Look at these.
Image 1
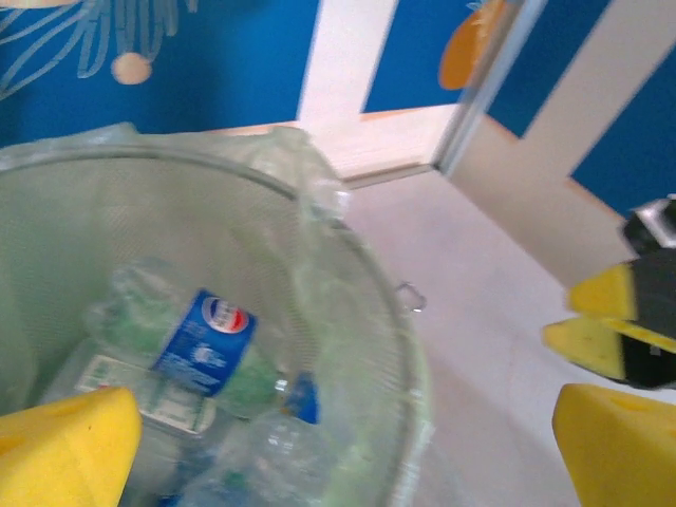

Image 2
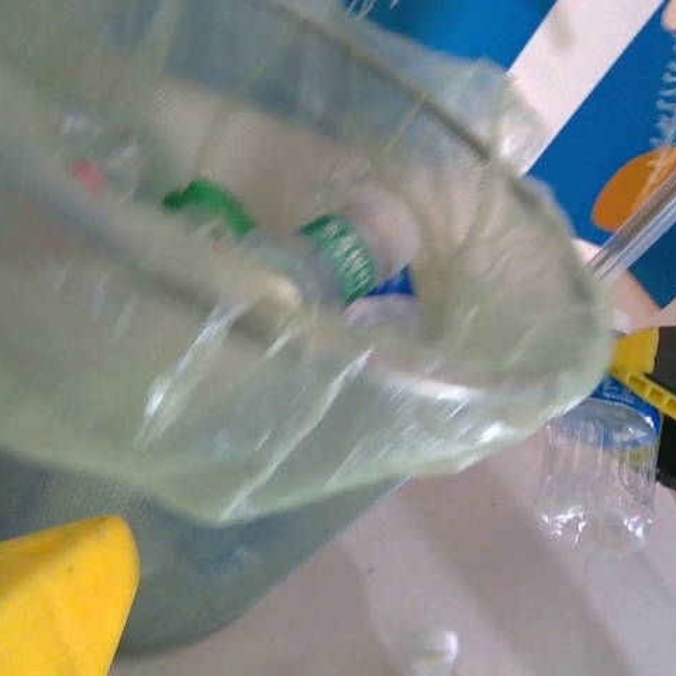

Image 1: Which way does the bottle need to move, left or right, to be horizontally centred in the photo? right
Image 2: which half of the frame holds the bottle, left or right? right
